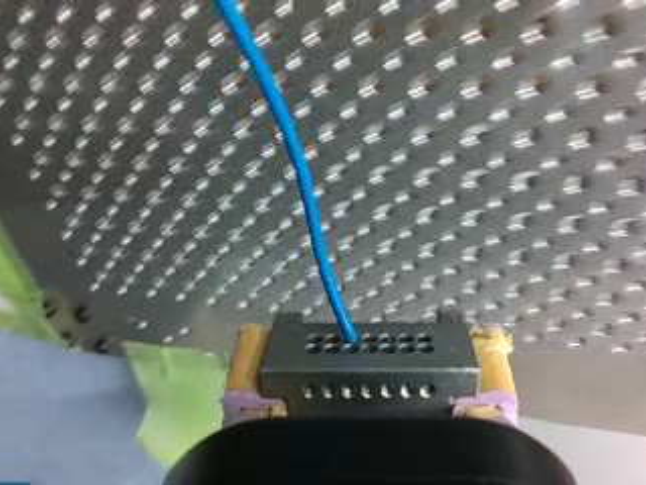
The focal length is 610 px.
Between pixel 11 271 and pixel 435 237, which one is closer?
pixel 435 237

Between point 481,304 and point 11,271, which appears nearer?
point 481,304

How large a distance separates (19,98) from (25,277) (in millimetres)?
141

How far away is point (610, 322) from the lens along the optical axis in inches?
10.69

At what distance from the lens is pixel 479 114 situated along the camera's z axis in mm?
228

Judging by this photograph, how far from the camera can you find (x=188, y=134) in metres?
0.281

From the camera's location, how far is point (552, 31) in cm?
20.1

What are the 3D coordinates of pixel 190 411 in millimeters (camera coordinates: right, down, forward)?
(-91, 116, 424)

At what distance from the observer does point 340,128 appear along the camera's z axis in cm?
25.6

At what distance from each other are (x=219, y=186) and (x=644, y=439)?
0.854ft

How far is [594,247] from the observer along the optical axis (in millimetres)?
249

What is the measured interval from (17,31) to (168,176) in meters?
0.087

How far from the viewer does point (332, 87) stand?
9.55 inches

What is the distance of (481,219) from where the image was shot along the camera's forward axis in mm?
258

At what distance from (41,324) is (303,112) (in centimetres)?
27.4

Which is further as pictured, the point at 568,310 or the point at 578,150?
the point at 568,310

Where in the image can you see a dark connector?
(368, 372)

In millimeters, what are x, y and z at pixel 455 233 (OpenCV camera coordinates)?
(59, -4, 268)

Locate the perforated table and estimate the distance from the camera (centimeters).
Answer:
(562, 182), 23.5 centimeters
